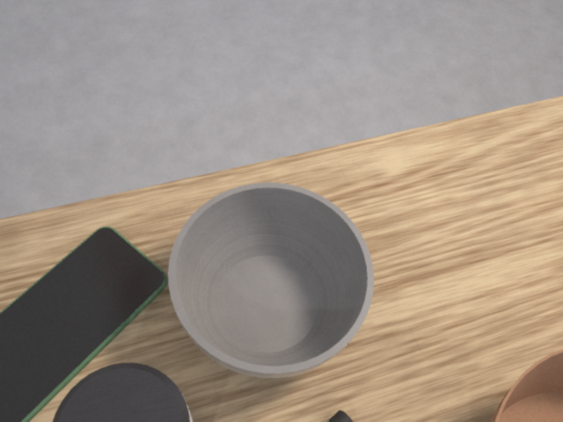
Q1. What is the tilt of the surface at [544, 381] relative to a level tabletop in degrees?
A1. 75°

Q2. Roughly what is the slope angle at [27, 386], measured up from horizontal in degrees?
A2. 0°

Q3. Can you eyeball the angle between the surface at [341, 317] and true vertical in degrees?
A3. 26°

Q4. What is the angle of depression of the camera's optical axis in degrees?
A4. 60°

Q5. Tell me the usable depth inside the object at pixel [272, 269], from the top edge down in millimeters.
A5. 65 mm

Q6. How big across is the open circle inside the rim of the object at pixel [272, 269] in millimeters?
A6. 134 mm

